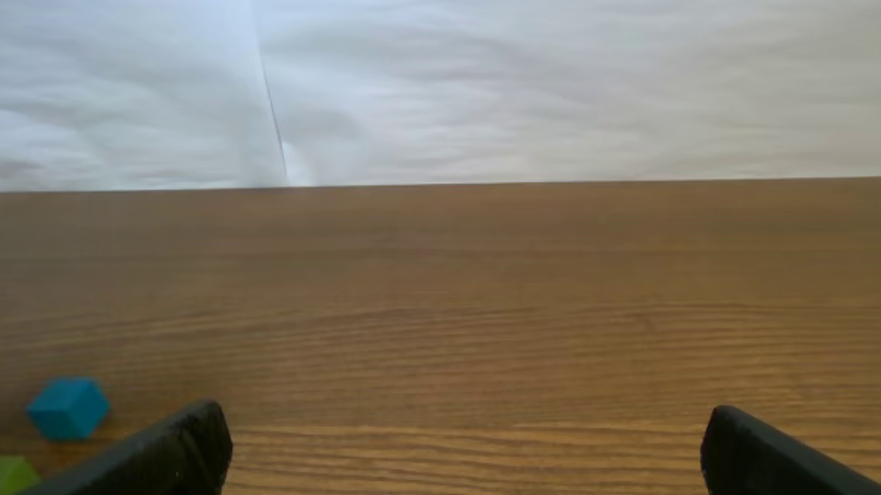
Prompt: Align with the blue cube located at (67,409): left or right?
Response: Should be left.

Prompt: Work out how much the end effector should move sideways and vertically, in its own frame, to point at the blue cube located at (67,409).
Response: It's 24.3 centimetres to the left and 13.8 centimetres down.

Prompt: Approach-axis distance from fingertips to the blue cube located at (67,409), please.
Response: About 14.8 centimetres, forward only.

